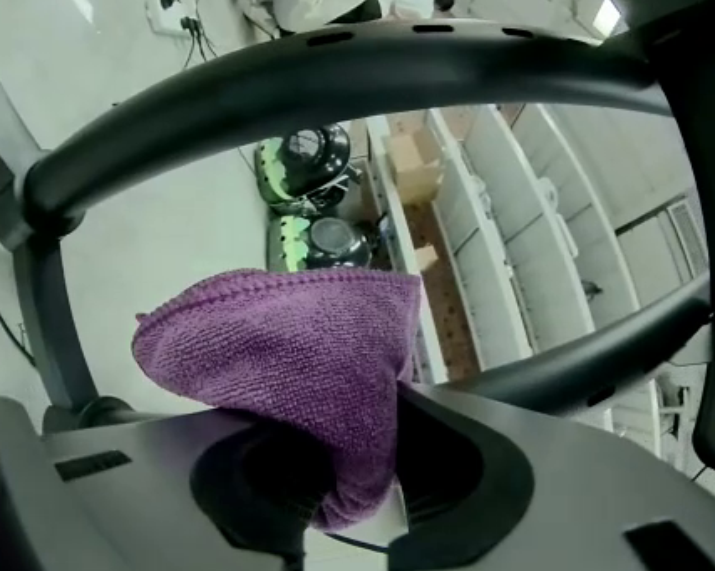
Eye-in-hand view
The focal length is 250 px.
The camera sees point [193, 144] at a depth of 10.3cm.
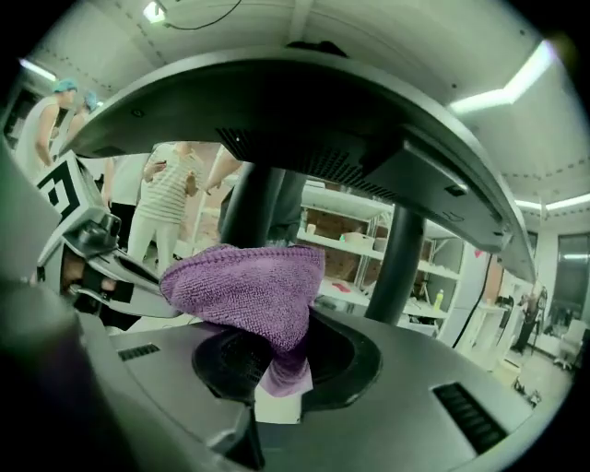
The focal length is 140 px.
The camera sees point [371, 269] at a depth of 161.6cm.
